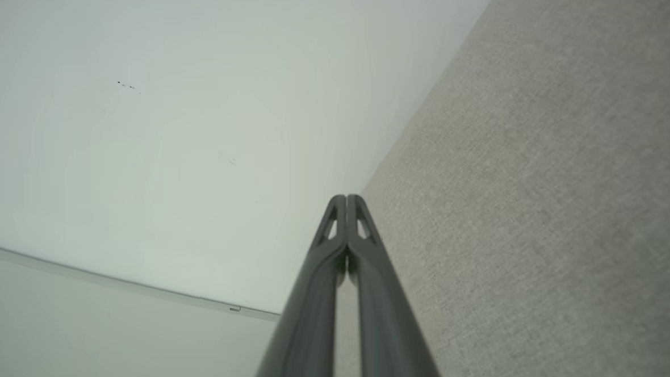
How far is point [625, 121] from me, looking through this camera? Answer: 132 millimetres
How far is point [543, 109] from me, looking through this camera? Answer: 182 millimetres
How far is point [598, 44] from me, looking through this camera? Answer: 158 millimetres
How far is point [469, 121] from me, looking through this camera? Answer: 254 millimetres
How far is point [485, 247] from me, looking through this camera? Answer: 187 millimetres
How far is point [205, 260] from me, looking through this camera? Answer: 889 millimetres
